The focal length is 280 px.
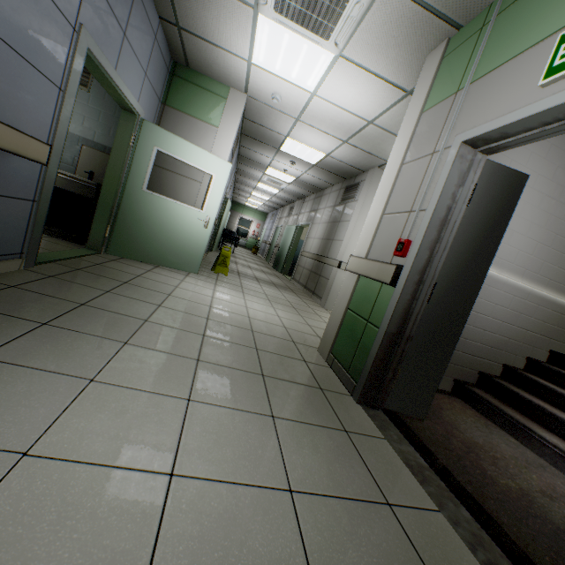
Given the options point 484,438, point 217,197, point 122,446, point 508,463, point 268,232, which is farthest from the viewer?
point 268,232

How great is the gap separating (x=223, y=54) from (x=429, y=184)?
3641mm

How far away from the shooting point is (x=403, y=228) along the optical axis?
240cm

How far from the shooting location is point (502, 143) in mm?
1837

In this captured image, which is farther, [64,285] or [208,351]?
[64,285]

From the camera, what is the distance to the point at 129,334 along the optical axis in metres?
2.09

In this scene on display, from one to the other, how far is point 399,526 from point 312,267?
23.3ft

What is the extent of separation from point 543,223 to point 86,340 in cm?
462

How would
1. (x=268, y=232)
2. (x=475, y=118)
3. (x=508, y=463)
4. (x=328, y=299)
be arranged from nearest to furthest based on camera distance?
(x=475, y=118), (x=508, y=463), (x=328, y=299), (x=268, y=232)

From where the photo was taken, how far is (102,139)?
4.65 m

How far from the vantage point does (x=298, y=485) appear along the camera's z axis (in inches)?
49.2

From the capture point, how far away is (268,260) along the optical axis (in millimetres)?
15570

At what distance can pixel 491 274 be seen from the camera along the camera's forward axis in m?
3.24

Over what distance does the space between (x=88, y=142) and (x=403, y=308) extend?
17.7 feet

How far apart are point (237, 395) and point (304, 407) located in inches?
18.4

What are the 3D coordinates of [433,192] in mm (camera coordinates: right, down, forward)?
(1143, -683, 2133)

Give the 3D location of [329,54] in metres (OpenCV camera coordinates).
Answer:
(0.55, -2.68, 3.32)

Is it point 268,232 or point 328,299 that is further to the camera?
point 268,232

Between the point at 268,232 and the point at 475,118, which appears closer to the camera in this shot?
the point at 475,118

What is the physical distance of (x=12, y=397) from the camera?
1.19 metres

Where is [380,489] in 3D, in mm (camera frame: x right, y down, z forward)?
(483, 1026, 1399)

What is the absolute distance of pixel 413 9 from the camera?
2.46 metres

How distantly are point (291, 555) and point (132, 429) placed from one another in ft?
2.61
